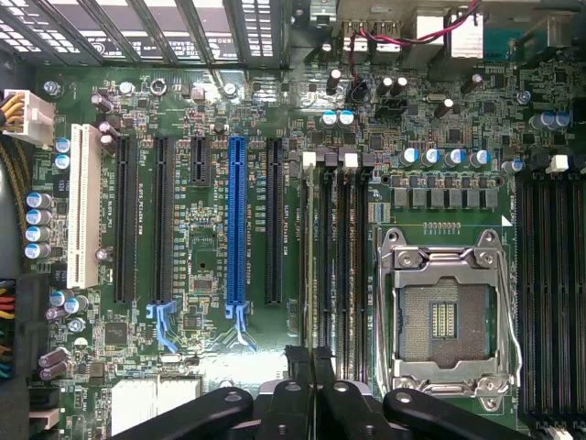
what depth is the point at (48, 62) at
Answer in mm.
200 millimeters
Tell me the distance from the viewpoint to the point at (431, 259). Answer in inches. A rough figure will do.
8 inches
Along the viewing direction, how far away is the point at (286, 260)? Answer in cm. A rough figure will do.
20 centimeters
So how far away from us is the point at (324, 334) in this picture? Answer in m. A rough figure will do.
0.20 meters
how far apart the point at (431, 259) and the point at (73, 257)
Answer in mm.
193 millimeters
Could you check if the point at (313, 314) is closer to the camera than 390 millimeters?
yes
